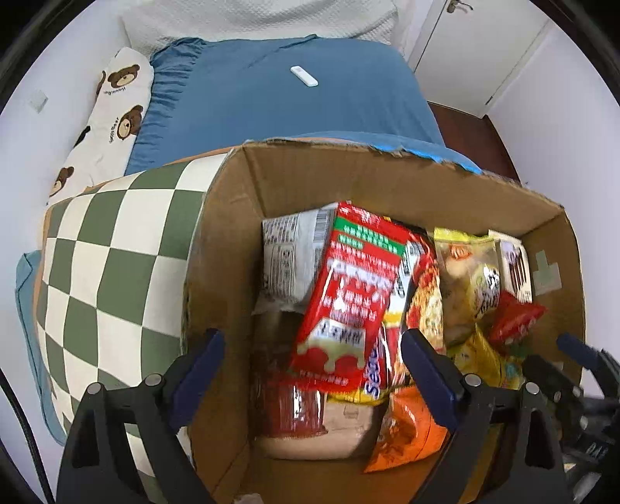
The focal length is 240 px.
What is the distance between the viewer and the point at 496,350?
0.150 metres

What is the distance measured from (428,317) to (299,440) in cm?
15.6

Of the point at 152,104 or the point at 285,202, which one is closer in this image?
the point at 285,202

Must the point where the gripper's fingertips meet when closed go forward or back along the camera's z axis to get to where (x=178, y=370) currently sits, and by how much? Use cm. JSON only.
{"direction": "back", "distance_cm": 5.8}

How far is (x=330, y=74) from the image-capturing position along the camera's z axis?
0.745 metres

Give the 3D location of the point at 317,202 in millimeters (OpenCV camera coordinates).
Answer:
(4, -48, 188)

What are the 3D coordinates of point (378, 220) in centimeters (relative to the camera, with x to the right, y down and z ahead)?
(4.8, -3.1, 16.6)

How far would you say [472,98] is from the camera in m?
1.245

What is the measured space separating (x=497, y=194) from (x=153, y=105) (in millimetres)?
1116

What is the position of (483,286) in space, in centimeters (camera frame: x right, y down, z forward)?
(15.3, 2.1, 17.3)

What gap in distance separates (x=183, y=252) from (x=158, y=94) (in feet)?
3.240

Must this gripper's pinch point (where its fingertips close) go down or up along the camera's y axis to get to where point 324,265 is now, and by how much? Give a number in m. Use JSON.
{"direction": "up", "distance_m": 0.033}

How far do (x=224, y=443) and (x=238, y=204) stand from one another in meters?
0.166

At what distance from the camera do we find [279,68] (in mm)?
738

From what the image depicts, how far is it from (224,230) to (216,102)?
838 mm

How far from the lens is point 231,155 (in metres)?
0.129

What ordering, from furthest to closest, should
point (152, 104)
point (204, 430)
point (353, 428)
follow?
point (152, 104)
point (353, 428)
point (204, 430)

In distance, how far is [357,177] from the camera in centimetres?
15.8

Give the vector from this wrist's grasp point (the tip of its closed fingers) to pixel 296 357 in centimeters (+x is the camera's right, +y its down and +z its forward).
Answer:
(-1.0, 2.8, 1.7)

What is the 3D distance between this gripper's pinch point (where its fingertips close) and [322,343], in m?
0.029

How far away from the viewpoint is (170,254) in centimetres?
20.6

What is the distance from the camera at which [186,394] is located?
6.8 cm

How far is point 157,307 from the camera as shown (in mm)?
193

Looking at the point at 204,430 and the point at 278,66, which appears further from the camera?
the point at 278,66

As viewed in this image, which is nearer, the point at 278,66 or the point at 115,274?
the point at 115,274

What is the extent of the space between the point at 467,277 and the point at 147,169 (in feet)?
2.849

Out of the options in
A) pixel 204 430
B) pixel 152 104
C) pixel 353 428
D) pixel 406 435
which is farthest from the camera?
pixel 152 104
